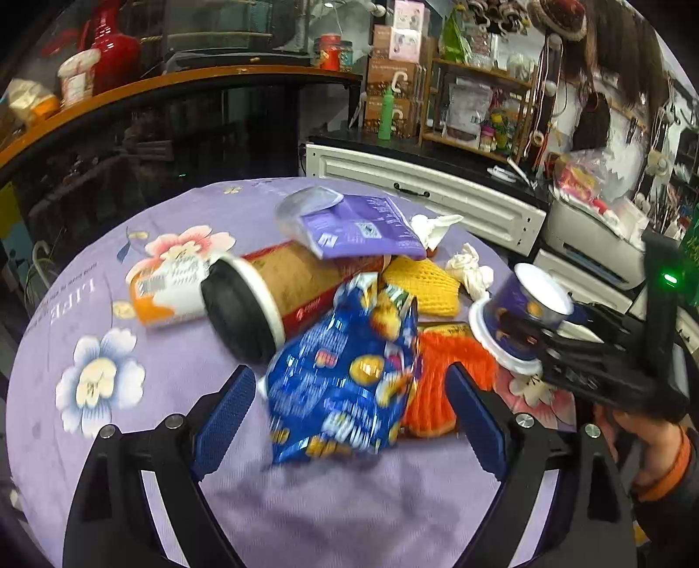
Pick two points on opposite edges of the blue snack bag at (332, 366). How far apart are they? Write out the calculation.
Actual span: about 8.5 cm
Edges: (267, 372), (417, 360)
Span in pixels = sqrt((417 - 267)^2 + (372 - 360)^2) = 150 px
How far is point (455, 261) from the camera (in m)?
0.29
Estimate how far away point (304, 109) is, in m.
1.14
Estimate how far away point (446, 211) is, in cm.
72.0
